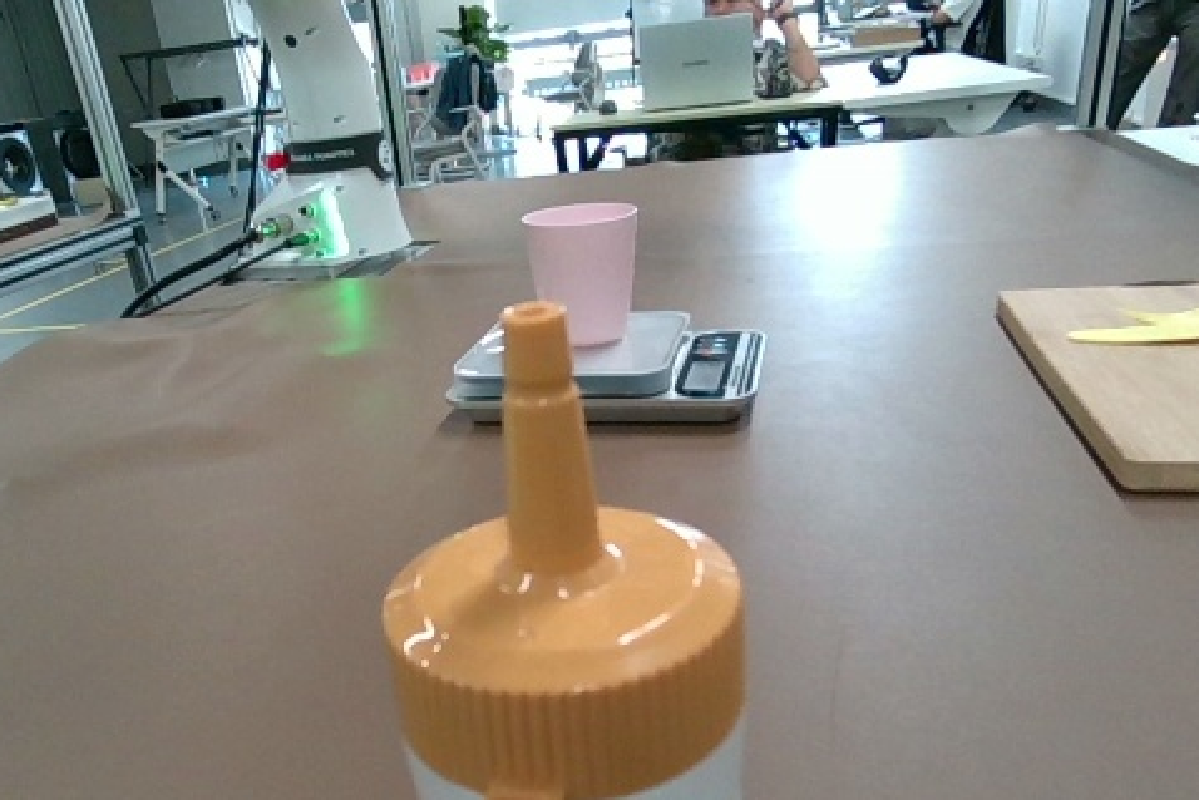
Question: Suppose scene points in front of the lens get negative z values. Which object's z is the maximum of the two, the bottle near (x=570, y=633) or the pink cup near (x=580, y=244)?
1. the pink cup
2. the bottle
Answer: 2

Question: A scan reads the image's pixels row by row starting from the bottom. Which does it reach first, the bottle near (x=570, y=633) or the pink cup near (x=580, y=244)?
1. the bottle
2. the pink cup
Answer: 1

